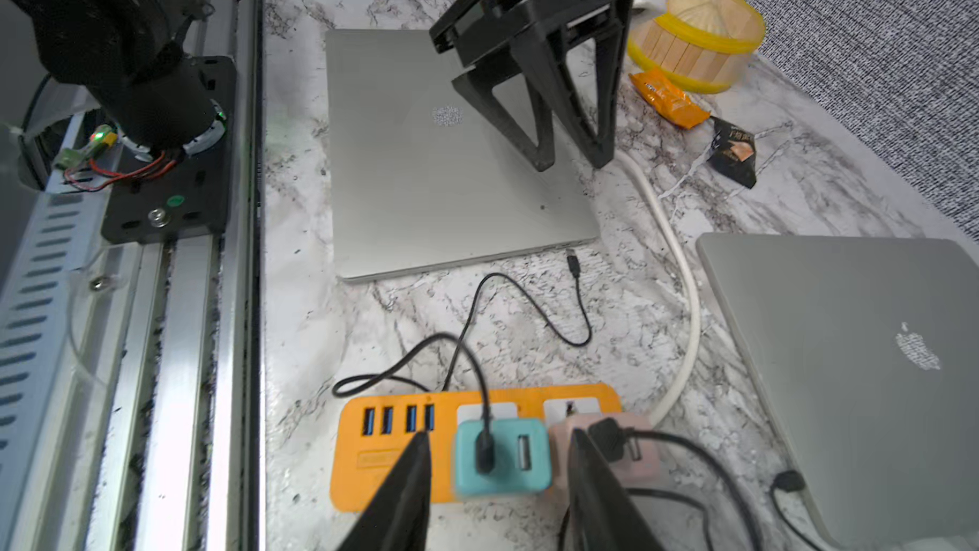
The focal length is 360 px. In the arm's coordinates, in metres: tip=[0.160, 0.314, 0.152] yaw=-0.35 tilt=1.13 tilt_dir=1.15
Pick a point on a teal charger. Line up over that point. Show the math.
Teal charger: at (523, 473)
Where the gripper would land: (478, 485)
Offset right in the picture ≈ 0.019 m
Offset up in the picture ≈ 0.005 m
Picture right, in the arm's axes = (cos(yaw), sin(yaw)) = (cos(-0.35), sin(-0.35)) = (0.939, -0.343)
Picture up, in the arm's axes = (-sin(yaw), cos(yaw)) = (0.343, 0.939)
Move = offset right · picture right + offset up · picture up = 0.019 · (0.939, -0.343) + 0.005 · (0.343, 0.939) = (0.020, -0.002) m
New position = tip + move = (0.160, 0.314) + (0.020, -0.002) = (0.180, 0.312) m
Length of the move = √(0.020² + (-0.002)²) = 0.02010 m
Lined up before moving (within 0.02 m)? 0.02010 ≥ 0.02, so no
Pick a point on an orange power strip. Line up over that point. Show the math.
Orange power strip: at (380, 421)
Where the gripper would land: (478, 485)
Offset right in the picture ≈ -0.048 m
Offset up in the picture ≈ 0.030 m
Picture right, in the arm's axes = (cos(yaw), sin(yaw)) = (cos(-0.35), sin(-0.35)) = (0.939, -0.343)
Picture up, in the arm's axes = (-sin(yaw), cos(yaw)) = (0.343, 0.939)
Move = offset right · picture right + offset up · picture up = -0.048 · (0.939, -0.343) + 0.030 · (0.343, 0.939) = (-0.035, 0.045) m
New position = tip + move = (0.160, 0.314) + (-0.035, 0.045) = (0.125, 0.359) m
Length of the move = √((-0.035)² + 0.045²) = 0.057 m
Lined up before moving (within 0.02 m)? 0.057 ≥ 0.02, so no
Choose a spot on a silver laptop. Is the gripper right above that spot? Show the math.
Silver laptop: at (880, 334)
Where the gripper would land: (478, 485)
Offset right in the picture ≈ 0.342 m
Offset up in the picture ≈ 0.117 m
Picture right, in the arm's axes = (cos(yaw), sin(yaw)) = (cos(-0.35), sin(-0.35)) = (0.939, -0.343)
Picture up, in the arm's axes = (-sin(yaw), cos(yaw)) = (0.343, 0.939)
Move = offset right · picture right + offset up · picture up = 0.342 · (0.939, -0.343) + 0.117 · (0.343, 0.939) = (0.361, -0.007) m
New position = tip + move = (0.160, 0.314) + (0.361, -0.007) = (0.521, 0.307) m
Length of the move = √(0.361² + (-0.007)²) = 0.361 m
Lined up (within 0.02 m)? 0.361 ≥ 0.02, so no
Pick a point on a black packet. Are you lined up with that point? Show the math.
Black packet: at (734, 151)
Where the gripper would land: (478, 485)
Offset right in the picture ≈ 0.271 m
Offset up in the picture ≈ 0.303 m
Picture right, in the arm's axes = (cos(yaw), sin(yaw)) = (cos(-0.35), sin(-0.35)) = (0.939, -0.343)
Picture up, in the arm's axes = (-sin(yaw), cos(yaw)) = (0.343, 0.939)
Move = offset right · picture right + offset up · picture up = 0.271 · (0.939, -0.343) + 0.303 · (0.343, 0.939) = (0.358, 0.192) m
New position = tip + move = (0.160, 0.314) + (0.358, 0.192) = (0.518, 0.506) m
Length of the move = √(0.358² + 0.192²) = 0.406 m
Lined up (within 0.02 m)? 0.406 ≥ 0.02, so no
